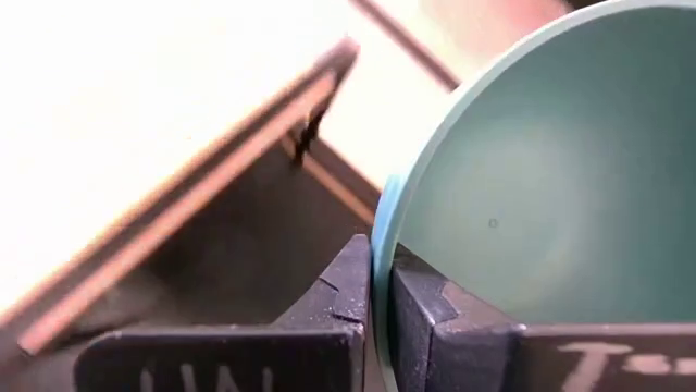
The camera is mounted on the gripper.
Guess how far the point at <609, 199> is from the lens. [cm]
Roughly 13.5 cm from the viewpoint.
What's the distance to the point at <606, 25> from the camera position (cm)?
Estimated at 9.6 cm.
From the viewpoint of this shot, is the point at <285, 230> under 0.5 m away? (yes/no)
yes
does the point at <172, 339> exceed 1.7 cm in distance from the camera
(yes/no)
yes
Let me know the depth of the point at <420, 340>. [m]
Somewhere near 0.064 m.
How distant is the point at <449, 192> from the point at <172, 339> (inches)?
Roughly 3.9 in.
